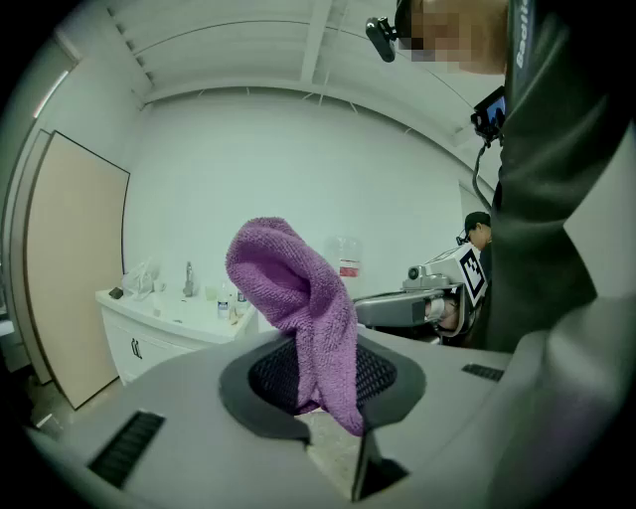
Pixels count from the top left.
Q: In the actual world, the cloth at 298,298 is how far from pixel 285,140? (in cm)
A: 142.3 cm
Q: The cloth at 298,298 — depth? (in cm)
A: 8.4 cm
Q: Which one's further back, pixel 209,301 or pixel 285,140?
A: pixel 285,140
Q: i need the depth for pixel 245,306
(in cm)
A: 89.0 cm
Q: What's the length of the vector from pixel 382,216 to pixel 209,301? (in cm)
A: 151.5 cm
